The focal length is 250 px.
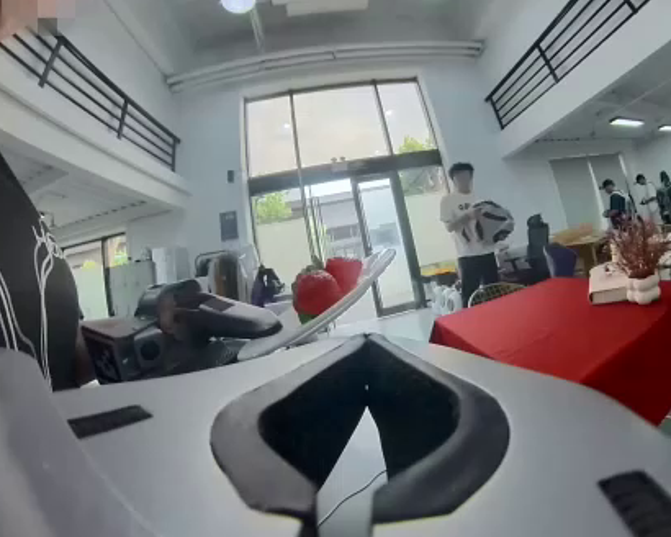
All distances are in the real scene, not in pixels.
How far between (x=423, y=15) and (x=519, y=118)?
2892mm

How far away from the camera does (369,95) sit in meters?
3.78

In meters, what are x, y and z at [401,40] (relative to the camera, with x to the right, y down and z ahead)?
(1.082, -4.030, 3.124)

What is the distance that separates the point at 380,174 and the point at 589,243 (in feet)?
11.88

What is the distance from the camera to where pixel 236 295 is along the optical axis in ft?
10.52

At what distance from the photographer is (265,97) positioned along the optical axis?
3.83m

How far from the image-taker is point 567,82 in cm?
167.2

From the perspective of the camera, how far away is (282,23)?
118.54 inches

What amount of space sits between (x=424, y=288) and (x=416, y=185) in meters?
1.72

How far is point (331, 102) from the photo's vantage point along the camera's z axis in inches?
149.89

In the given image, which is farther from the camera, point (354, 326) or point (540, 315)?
point (354, 326)

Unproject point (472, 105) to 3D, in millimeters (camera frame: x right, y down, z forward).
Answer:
(2478, -2926, 3442)

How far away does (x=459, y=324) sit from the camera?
33.00 inches

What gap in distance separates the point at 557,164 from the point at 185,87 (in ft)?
23.43

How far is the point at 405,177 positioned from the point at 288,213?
2021 mm

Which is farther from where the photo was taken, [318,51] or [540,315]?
[318,51]

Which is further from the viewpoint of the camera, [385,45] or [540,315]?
[385,45]

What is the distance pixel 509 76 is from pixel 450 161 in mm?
1824

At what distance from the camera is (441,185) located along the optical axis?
3.80 m

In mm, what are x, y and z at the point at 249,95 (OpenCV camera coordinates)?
(-1672, -3032, 3741)

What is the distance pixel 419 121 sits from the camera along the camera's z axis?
147.36 inches
